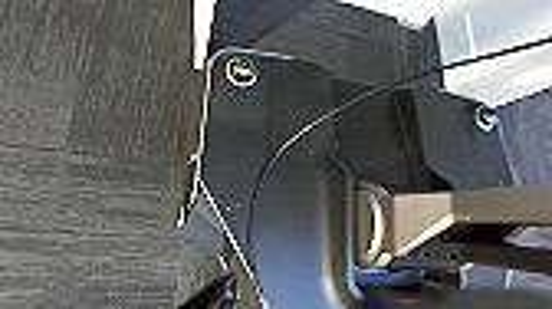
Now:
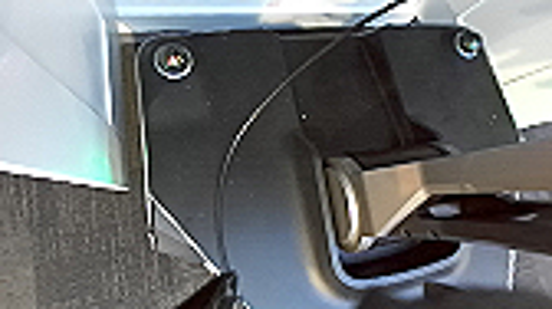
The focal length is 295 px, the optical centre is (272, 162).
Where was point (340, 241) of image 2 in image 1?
[356, 257]
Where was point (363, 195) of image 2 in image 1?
[390, 216]
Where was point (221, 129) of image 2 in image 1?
[269, 138]
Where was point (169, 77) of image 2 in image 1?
[235, 84]
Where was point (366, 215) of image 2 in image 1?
[390, 234]
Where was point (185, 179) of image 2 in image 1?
[231, 171]
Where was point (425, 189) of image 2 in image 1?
[451, 213]
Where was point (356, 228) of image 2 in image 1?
[377, 245]
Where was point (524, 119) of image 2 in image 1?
hidden
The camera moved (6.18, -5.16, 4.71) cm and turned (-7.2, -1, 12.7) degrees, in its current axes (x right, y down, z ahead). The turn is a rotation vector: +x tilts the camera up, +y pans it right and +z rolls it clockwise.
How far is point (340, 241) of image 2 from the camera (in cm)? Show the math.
Same point in image 1: (356, 257)
Lens distortion: small
With the camera's turn undone = (356, 257) rotated by (7.2, 1, -12.7) degrees = (374, 198)
Disparity in y = 198 - 241 = -43 px
Pixels from centre = 198 - 162 = 36 px
Depth = (focal length * move down - pixels from centre * move ahead) / disparity = (295 * (-5.16) - 36 * 4.71) / (-43) = (-1522.2 - 169.56) / (-43) = -1691.76 / (-43) = 39.3 cm
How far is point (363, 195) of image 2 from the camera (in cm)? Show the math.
Same point in image 1: (390, 216)
Lens distortion: small
With the camera's turn undone = (390, 216) rotated by (7.2, 1, -12.7) degrees = (400, 151)
Disparity in y = 151 - 195 = -44 px
Pixels from centre = 151 - 162 = -11 px
Depth = (focal length * move down - pixels from centre * move ahead) / disparity = (295 * (-5.16) - (-11) * 4.71) / (-44) = (-1522.2 - (-51.81)) / (-44) = -1470.39 / (-44) = 33.4 cm
